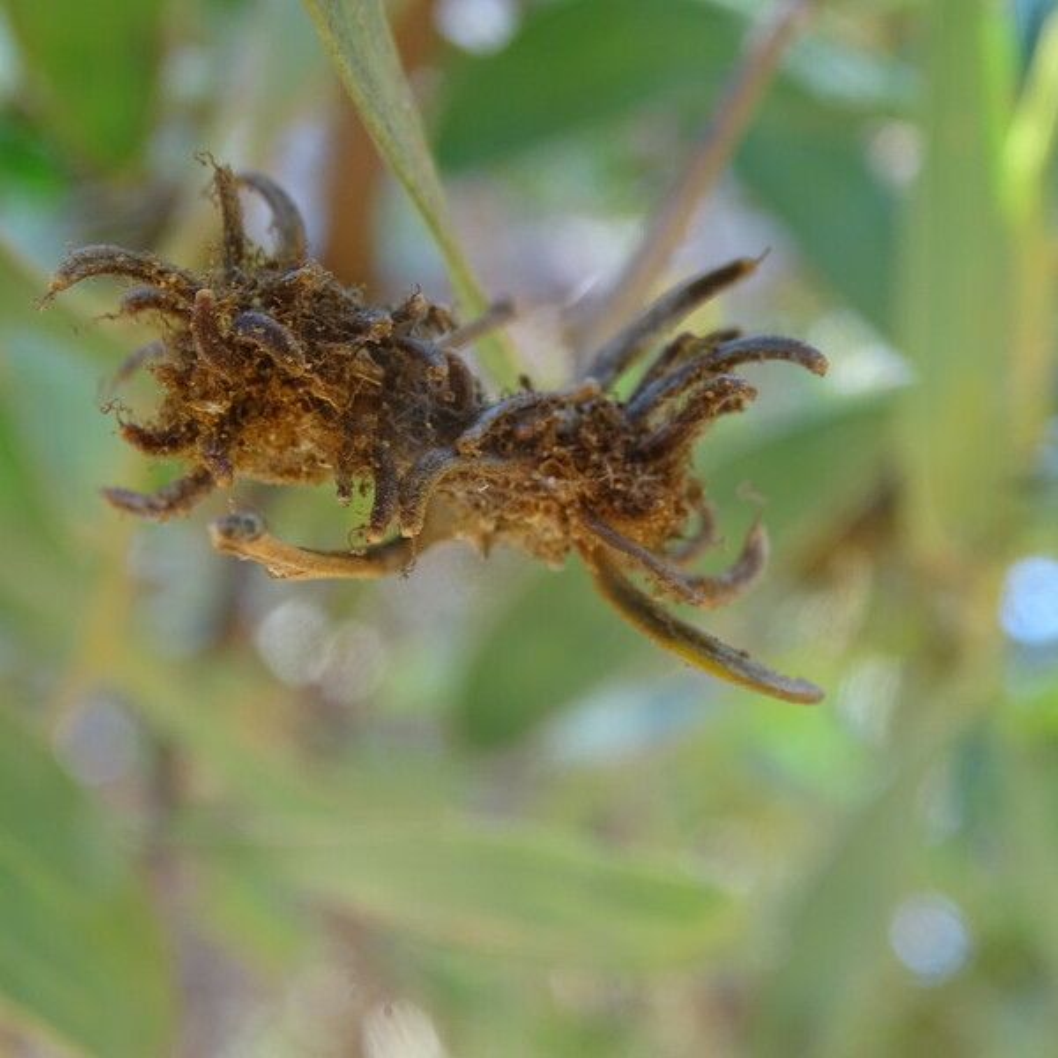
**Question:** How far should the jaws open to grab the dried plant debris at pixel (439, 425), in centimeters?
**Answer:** 1.7 cm

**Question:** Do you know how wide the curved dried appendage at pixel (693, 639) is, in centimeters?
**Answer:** 0.2 cm

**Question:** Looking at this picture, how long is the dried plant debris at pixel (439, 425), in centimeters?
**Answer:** 4.5 cm

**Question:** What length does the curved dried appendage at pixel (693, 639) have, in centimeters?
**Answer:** 1.6 cm

